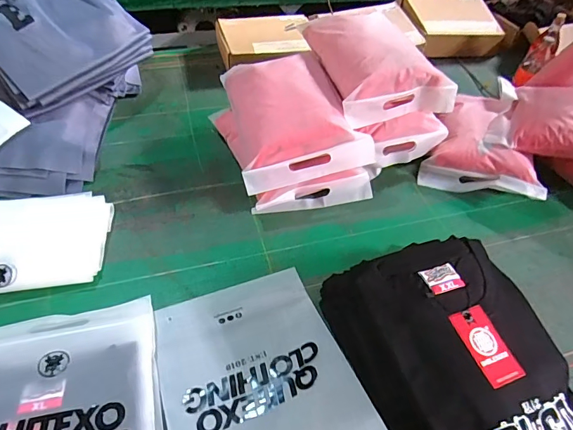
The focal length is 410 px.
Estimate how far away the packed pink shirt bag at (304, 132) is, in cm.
80.3
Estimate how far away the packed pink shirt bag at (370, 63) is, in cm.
85.3
